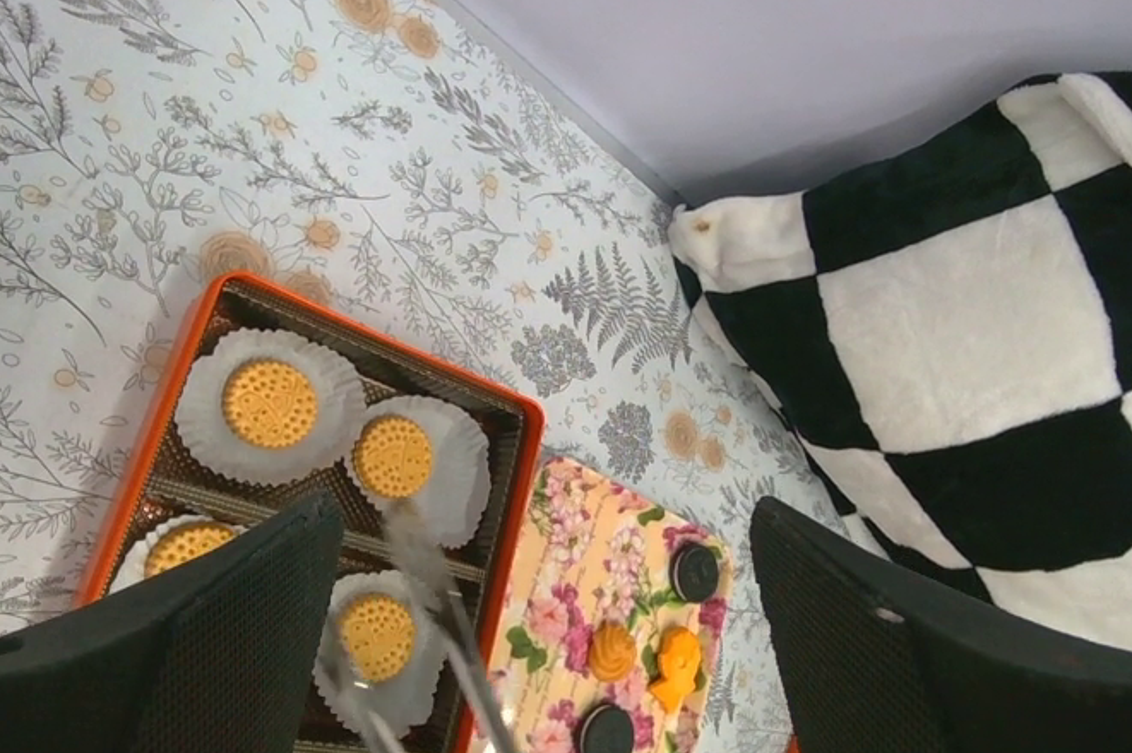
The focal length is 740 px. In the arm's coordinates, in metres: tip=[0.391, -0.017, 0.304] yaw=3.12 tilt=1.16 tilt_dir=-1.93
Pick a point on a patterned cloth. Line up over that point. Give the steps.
Patterned cloth: at (77, 130)
Where the gripper would land: (203, 524)
Error right in the picture ~ -0.076 m
Error up in the picture ~ 0.193 m
Picture right, in the arm's axes = (cos(yaw), sin(yaw)) = (cos(3.12), sin(3.12)) = (-1.000, 0.022)
Picture up, in the arm's axes = (-sin(yaw), cos(yaw)) = (-0.022, -1.000)
Move = error right * picture right + error up * picture up = -0.076 * (-1.000, 0.022) + 0.193 * (-0.022, -1.000) = (0.072, -0.195) m
Goal = tip + move = (0.391, -0.017) + (0.072, -0.195) = (0.463, -0.212) m
Distance to move = sqrt(0.072**2 + (-0.195)**2) = 0.208 m
Lined up already (within 0.02 m)? 0.208 >= 0.02, so no
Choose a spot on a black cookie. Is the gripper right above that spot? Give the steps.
Black cookie: at (607, 729)
Where the gripper would land: (203, 524)
Error right in the picture ~ 0.265 m
Error up in the picture ~ -0.135 m
Picture right, in the arm's axes = (cos(yaw), sin(yaw)) = (cos(3.12), sin(3.12)) = (-1.000, 0.022)
Picture up, in the arm's axes = (-sin(yaw), cos(yaw)) = (-0.022, -1.000)
Move = error right * picture right + error up * picture up = 0.265 * (-1.000, 0.022) + (-0.135) * (-0.022, -1.000) = (-0.262, 0.141) m
Goal = tip + move = (0.391, -0.017) + (-0.262, 0.141) = (0.129, 0.124) m
Distance to move = sqrt((-0.262)**2 + 0.141**2) = 0.298 m
Lined up (within 0.02 m)? 0.298 >= 0.02, so no
